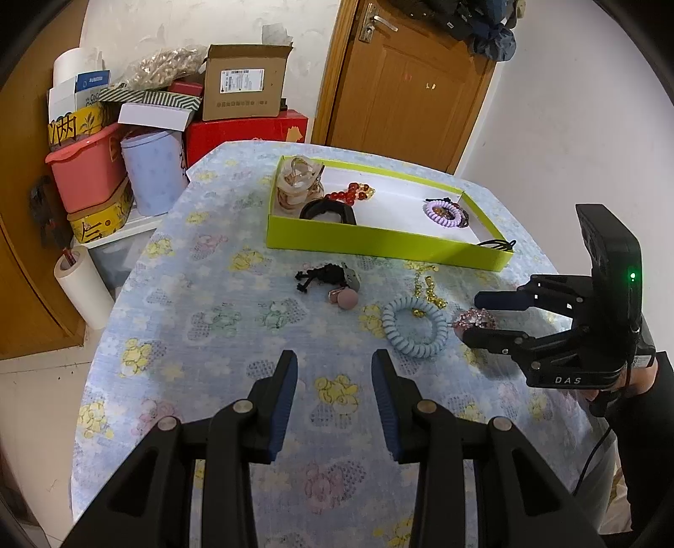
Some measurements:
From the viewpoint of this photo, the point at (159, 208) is 0.623 m away.
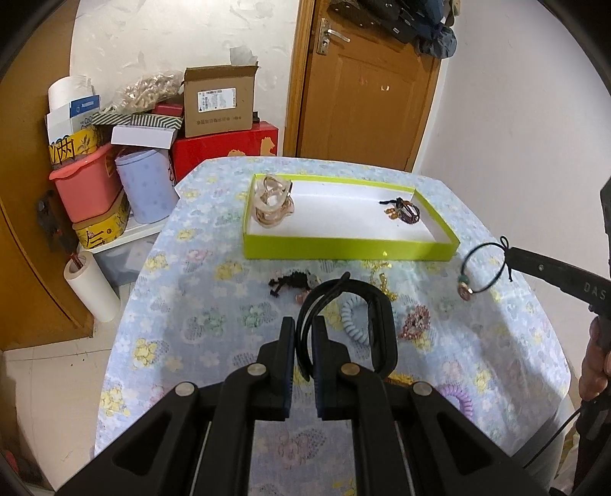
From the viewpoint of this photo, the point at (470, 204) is 1.103 m away.
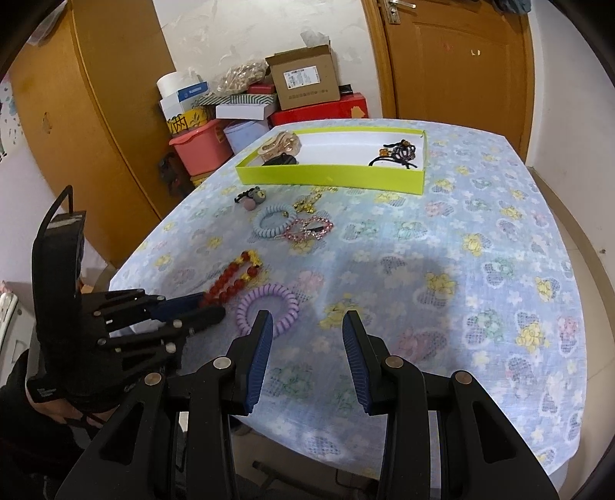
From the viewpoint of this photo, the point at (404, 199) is 0.252 m away.
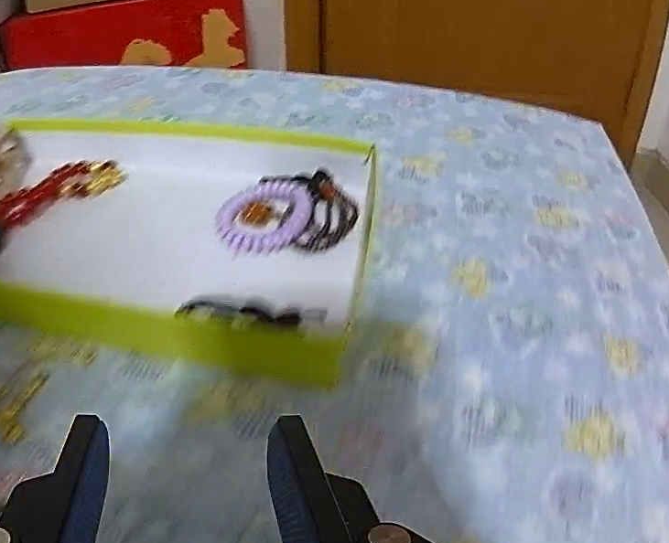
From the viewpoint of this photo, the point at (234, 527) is 0.182 m away.
